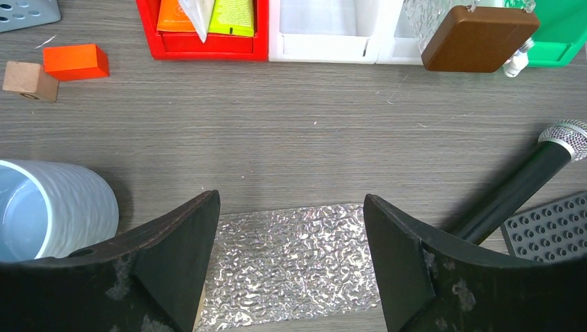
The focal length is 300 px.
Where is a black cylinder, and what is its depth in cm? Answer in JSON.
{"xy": [547, 158], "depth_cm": 33.6}
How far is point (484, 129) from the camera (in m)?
0.37
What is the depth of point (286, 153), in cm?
34.0
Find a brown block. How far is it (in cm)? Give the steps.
Location: (29, 82)
Edge pixels: (28, 98), (34, 63)
Size in the image = √((34 − 28)² + (98 − 63)²) = 36 px
Actual size ≈ 3.5 cm
Distance = focal length × actual size ÷ size in the image = 300 × 3.5 ÷ 36 = 29.2 cm
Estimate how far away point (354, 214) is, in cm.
34.0
